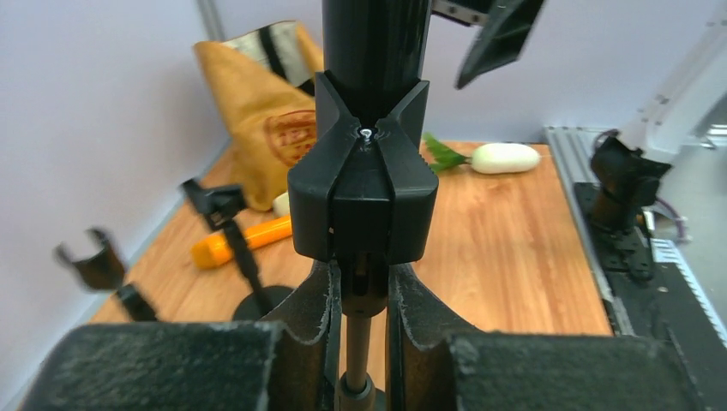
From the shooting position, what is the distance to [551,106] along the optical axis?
80.3cm

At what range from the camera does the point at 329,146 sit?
0.10 metres

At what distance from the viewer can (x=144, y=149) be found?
25.20 inches

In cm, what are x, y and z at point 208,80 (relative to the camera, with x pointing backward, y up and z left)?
(-63.4, 22.2, 27.8)

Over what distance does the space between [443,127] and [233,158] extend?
48.2 cm

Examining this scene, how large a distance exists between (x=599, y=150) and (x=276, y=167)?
501mm

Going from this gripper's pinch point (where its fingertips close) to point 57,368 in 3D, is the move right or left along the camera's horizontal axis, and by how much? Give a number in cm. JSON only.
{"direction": "left", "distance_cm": 2.6}

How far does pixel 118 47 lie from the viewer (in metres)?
0.58

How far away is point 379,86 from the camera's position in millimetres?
118

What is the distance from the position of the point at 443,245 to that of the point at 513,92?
41.9 centimetres

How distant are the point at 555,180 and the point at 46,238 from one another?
808 mm

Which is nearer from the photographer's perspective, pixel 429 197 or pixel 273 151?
pixel 429 197

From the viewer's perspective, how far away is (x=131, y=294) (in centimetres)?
31.3

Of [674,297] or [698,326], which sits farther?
[674,297]

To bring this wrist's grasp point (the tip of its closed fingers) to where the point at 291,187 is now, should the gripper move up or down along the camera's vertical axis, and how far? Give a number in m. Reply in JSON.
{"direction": "up", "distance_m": 0.023}

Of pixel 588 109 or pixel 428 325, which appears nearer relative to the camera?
pixel 428 325

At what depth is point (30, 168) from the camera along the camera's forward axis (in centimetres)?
46.1

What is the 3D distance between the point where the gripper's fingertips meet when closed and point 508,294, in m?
0.42

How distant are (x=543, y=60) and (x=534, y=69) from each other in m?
0.02

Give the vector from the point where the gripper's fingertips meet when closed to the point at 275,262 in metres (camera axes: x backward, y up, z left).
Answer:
(-0.432, -0.067, 0.147)

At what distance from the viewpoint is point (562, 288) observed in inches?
20.29

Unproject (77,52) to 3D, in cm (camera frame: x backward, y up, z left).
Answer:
(-51.3, 21.9, 41.0)

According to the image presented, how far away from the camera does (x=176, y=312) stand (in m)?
0.53

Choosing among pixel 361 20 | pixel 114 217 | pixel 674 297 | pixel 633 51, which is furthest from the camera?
pixel 633 51

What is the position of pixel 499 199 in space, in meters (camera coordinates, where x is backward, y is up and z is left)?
(-0.660, 0.016, -0.230)

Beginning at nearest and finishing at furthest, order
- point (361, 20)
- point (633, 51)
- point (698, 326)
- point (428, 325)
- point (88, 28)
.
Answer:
point (428, 325), point (361, 20), point (698, 326), point (88, 28), point (633, 51)
